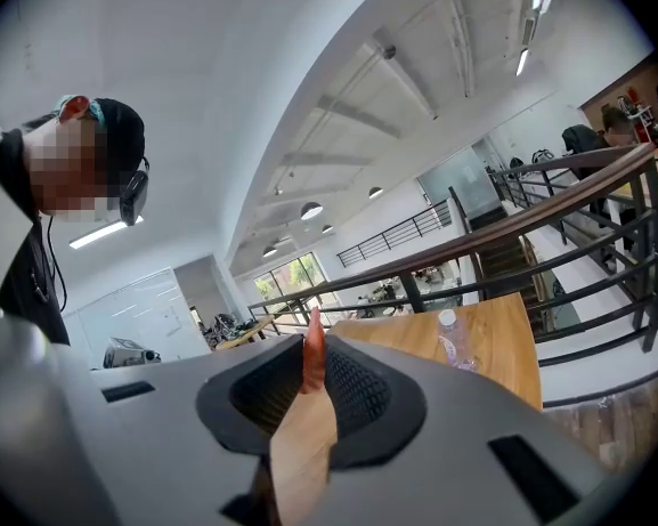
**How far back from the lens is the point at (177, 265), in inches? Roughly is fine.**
99 in.

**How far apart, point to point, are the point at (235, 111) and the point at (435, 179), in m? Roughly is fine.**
6.38 m.

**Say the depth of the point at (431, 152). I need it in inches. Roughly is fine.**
175 in.

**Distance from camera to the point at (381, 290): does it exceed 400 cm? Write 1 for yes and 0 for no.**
1

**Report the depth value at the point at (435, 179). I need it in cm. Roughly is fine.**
527 cm.

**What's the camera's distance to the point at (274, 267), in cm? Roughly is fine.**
664 cm.

